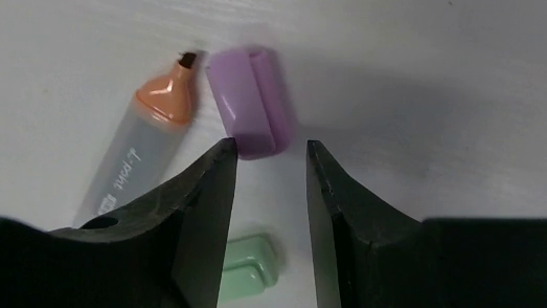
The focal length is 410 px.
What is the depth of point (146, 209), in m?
0.085
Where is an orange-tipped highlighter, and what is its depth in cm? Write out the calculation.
Location: (158, 116)
Endpoints: (117, 131), (172, 158)
Apparent size = √((172 − 117)² + (158 − 131)²) = 61 px
Real size ≈ 2.4 cm
Depth = focal length × real size / apparent size = 410 × 2.4 / 61 = 16.1 cm
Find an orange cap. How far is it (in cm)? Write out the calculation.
Location: (165, 97)
Endpoints: (140, 87), (191, 89)
Apparent size = √((191 − 140)² + (89 − 87)²) = 51 px
Real size ≈ 1.9 cm
Depth = focal length × real size / apparent size = 410 × 1.9 / 51 = 15.3 cm
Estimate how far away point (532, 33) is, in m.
0.142
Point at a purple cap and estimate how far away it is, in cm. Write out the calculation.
Location: (245, 79)
Endpoints: (235, 49), (269, 155)
Apparent size = √((269 − 235)² + (155 − 49)²) = 111 px
Real size ≈ 4.0 cm
Depth = focal length × real size / apparent size = 410 × 4.0 / 111 = 14.8 cm
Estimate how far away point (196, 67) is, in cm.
15.9
